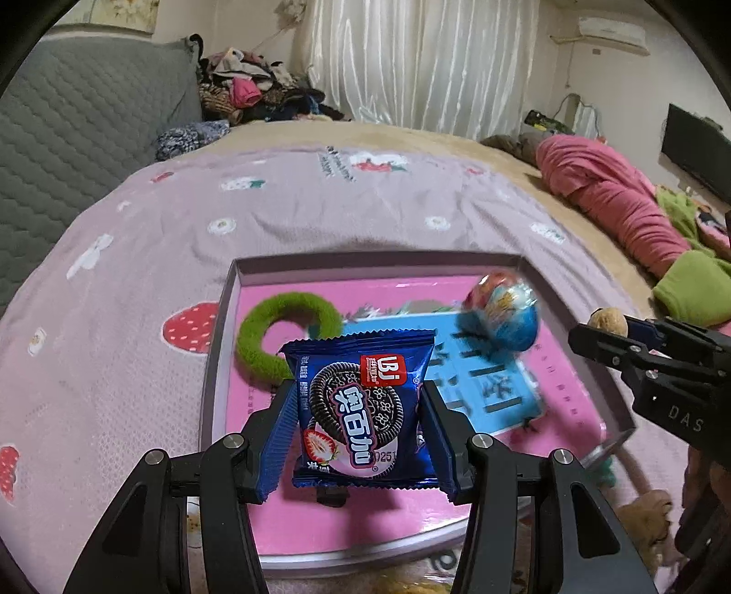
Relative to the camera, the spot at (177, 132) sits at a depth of 70.0 centimeters.
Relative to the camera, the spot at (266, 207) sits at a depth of 33.6 centimeters.
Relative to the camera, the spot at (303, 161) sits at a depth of 50.3 centimeters.
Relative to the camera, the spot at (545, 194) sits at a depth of 65.2 centimeters.
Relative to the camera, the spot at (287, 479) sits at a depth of 13.6 centimeters.
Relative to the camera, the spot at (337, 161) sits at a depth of 52.3 centimeters.
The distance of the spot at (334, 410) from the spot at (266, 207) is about 30.7 centimeters.
